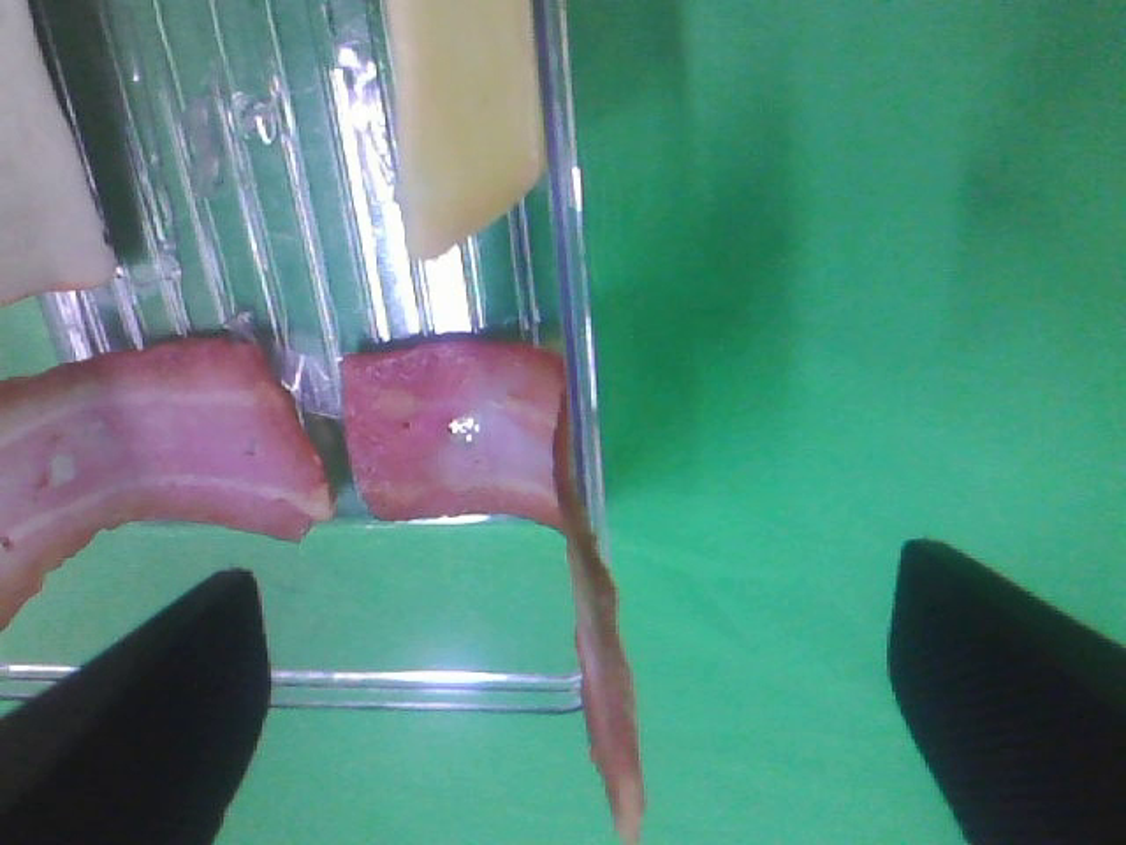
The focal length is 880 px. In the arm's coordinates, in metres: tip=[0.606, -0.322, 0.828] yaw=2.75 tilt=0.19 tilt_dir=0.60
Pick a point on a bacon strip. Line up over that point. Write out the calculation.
Bacon strip: at (182, 430)
Where the gripper would land: (564, 616)
Gap right in the image ≈ -0.092 m
Gap up in the image ≈ -0.021 m (measured in the arm's xy plane; from this camera angle, the point appears above the landing spot)
Image right, in the arm's axes = (cos(yaw), sin(yaw)) = (cos(2.75), sin(2.75)) = (-0.924, 0.382)
Image up, in the arm's axes = (-sin(yaw), cos(yaw)) = (-0.382, -0.924)
Move = gap right · image right + gap up · image up = -0.092 · (-0.924, 0.382) + (-0.021) · (-0.382, -0.924) = (0.093, -0.016) m
Target = tip + move = (0.606, -0.322) + (0.093, -0.016) = (0.699, -0.338) m
Length of the move = √(0.093² + (-0.016)²) = 0.094 m
Already lined up (within 0.02 m)? 0.094 ≥ 0.02, so no
